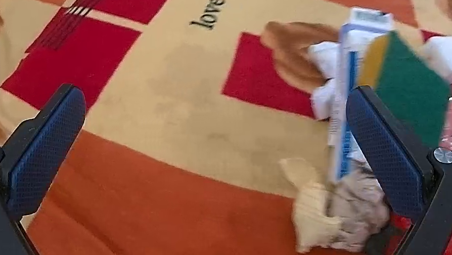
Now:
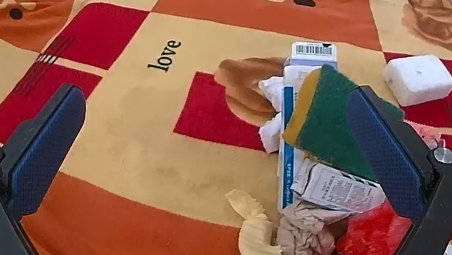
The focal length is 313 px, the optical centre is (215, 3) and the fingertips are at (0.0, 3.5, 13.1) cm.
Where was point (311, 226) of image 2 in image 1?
[372, 196]
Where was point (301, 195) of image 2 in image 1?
[362, 164]
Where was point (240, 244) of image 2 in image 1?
[296, 215]
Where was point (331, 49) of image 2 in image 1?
[387, 18]
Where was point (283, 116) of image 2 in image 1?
[343, 82]
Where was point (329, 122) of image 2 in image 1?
[400, 90]
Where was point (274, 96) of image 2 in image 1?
[326, 61]
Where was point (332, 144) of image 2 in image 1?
[405, 111]
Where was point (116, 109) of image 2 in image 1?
[158, 67]
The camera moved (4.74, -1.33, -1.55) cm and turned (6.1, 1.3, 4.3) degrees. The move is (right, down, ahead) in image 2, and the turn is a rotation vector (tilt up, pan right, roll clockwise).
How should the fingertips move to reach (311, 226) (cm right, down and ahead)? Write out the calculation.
Same point in image 1: (372, 196)
Lens distortion: too large to triangulate
Estimated depth ≈ 16.7 cm
Right of the camera ≈ 6.6 cm
Down from the camera ≈ 15.2 cm
Offset = (right, down, depth) − fingertips = (6.6, 15.2, 16.7) − (0.0, 3.5, 13.1) = (6.6, 11.7, 3.6) cm
Between the fingers? no
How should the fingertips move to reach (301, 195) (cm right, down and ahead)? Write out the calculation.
Same point in image 1: (362, 164)
Lens distortion: too large to triangulate
Estimated depth ≈ 18.8 cm
Right of the camera ≈ 6.1 cm
Down from the camera ≈ 13.8 cm
Offset = (right, down, depth) − fingertips = (6.1, 13.8, 18.8) − (0.0, 3.5, 13.1) = (6.1, 10.3, 5.7) cm
Between the fingers? no
